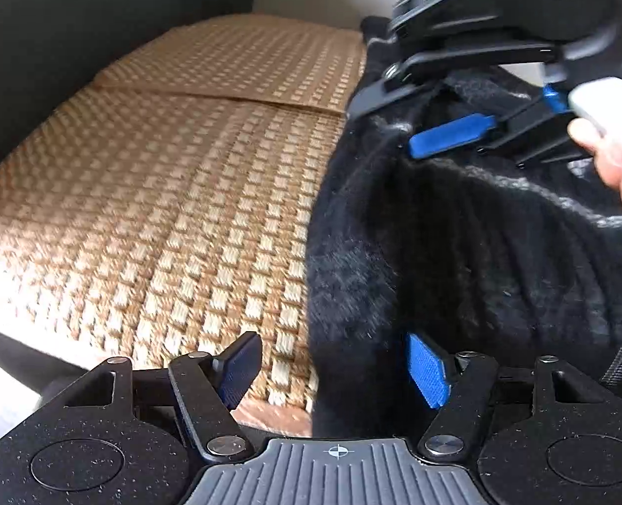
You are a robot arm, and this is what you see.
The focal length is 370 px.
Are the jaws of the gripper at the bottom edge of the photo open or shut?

Open

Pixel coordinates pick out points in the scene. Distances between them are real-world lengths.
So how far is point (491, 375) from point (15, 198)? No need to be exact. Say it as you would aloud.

Twenty-nine centimetres

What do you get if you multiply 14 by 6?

84

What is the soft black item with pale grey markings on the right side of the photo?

A piece of dark fabric, perhaps a garment

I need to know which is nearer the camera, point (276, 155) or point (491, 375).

Point (491, 375)

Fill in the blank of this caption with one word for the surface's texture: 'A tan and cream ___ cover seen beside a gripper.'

Woven

